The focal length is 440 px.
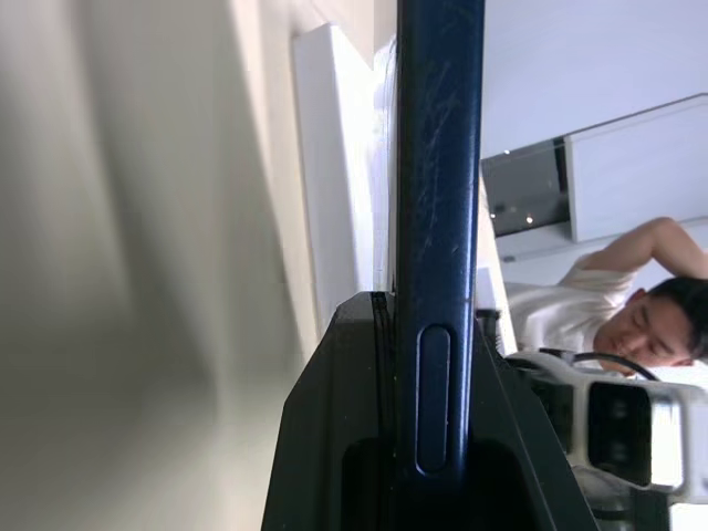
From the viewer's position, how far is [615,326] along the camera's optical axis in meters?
0.933

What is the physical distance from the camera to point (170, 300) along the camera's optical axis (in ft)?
0.386

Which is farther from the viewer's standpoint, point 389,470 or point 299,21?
point 299,21

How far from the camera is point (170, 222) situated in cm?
12.5

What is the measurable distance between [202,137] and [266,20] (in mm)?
92

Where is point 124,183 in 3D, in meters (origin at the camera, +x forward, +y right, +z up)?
(0.112, -0.059, 0.022)

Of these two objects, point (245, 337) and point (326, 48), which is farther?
point (326, 48)

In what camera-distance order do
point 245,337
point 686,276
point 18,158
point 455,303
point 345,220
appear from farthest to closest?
point 686,276, point 345,220, point 245,337, point 18,158, point 455,303

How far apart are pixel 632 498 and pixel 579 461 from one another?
0.115 ft

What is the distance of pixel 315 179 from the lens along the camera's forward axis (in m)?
0.207

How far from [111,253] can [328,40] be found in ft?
0.518

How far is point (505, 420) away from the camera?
0.063m

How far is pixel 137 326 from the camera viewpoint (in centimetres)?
10.6

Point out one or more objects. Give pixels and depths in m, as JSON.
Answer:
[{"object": "person", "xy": [621, 316], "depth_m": 0.933}]

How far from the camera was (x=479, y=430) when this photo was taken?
0.199ft

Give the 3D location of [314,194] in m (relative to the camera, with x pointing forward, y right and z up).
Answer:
(0.206, -0.019, 0.035)

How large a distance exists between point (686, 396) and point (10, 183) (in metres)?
0.245

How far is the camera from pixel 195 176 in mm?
140
